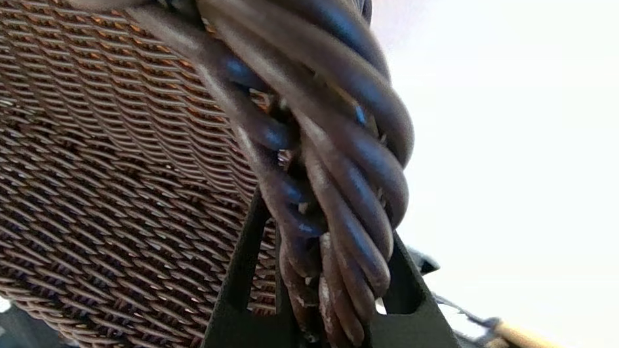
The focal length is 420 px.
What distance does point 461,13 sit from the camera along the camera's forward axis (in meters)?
0.30

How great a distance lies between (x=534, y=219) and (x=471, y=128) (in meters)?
0.08

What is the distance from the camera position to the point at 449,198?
1.139 feet

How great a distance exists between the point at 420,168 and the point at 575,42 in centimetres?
12.7

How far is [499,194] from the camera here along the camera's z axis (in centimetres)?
33.2

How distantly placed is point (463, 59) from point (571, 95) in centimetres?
7.1

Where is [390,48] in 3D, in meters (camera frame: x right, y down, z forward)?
(0.059, -0.094, 0.330)

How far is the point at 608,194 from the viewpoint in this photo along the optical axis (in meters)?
0.30

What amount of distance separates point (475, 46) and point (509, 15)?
2.6 cm

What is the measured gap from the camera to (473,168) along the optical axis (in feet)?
1.10

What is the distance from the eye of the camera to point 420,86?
32.9cm

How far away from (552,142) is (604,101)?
3.7cm

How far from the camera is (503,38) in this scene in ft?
0.97

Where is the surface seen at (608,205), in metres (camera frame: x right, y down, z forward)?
(0.202, 0.022, 0.306)

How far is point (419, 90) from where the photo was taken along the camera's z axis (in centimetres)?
33.0

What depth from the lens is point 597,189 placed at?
0.31m

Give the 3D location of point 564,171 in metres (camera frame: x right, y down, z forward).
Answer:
(0.176, -0.001, 0.312)

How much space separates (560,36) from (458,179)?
4.49 inches
